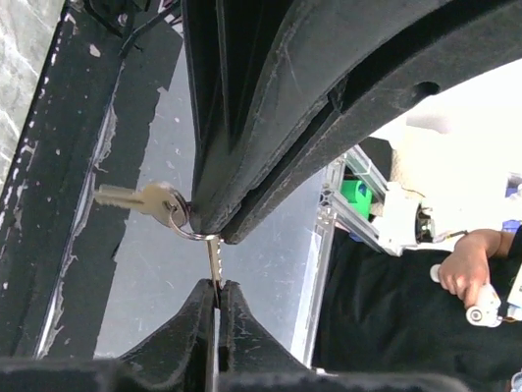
Input: is the key at pixel (158, 201) on the gripper's right side
(Y/N)
Output: N.
Input: Report the distance the key at pixel (158, 201) lies ahead of the fingertips along the gripper's heading. Reply in plain English.
Output: Roughly 11 millimetres.
